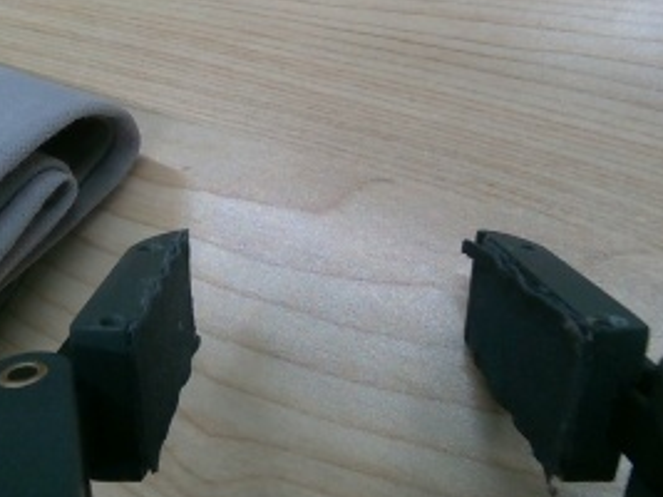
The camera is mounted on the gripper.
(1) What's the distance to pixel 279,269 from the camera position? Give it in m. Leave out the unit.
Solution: 0.123
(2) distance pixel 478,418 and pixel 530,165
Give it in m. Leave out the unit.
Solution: 0.056
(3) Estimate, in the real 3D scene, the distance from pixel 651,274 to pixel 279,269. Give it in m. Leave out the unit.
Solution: 0.075
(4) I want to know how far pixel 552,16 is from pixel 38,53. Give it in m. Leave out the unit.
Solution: 0.151
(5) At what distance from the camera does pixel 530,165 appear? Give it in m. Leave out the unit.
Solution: 0.123
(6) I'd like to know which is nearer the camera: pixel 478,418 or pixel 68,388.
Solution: pixel 68,388
